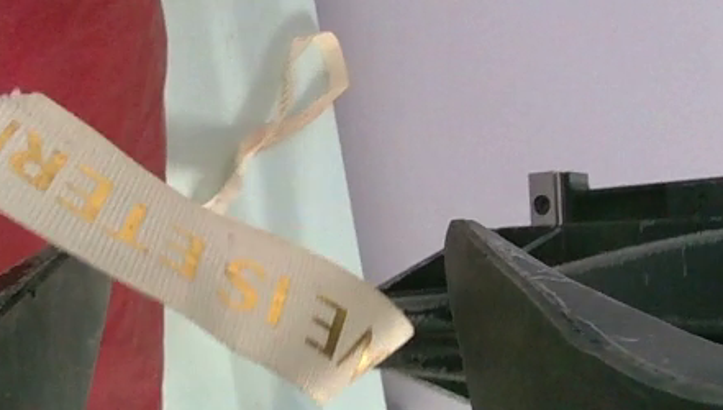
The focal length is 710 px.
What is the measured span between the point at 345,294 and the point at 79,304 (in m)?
0.046

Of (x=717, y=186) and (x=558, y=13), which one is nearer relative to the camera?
(x=717, y=186)

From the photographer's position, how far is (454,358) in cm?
16.0

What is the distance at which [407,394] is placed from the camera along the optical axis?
0.884 meters

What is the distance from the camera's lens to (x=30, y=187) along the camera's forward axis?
0.347 feet

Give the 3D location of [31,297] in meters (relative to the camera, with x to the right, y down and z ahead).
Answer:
(-0.047, 0.013, 0.097)

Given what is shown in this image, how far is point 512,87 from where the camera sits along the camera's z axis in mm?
837

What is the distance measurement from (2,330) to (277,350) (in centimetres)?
4.4

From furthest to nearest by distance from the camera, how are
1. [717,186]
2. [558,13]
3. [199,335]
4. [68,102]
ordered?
1. [558,13]
2. [199,335]
3. [68,102]
4. [717,186]

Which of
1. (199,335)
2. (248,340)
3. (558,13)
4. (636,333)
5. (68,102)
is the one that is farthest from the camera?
(558,13)

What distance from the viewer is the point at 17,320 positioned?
91 mm

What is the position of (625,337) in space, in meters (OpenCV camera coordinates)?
(0.032, 0.016, 0.091)

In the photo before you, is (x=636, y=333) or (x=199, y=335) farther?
(x=199, y=335)

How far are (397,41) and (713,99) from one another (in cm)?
35.1

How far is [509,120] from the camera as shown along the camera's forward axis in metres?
0.839

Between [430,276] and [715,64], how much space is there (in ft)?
2.306

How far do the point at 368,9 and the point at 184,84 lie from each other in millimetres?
434

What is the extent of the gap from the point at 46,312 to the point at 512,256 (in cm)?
7.5

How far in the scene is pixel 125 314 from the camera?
1.109 ft

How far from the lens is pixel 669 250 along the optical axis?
0.158 metres

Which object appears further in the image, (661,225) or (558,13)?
(558,13)

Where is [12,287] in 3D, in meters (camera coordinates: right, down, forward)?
(-0.052, 0.012, 0.100)

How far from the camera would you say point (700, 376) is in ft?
0.249
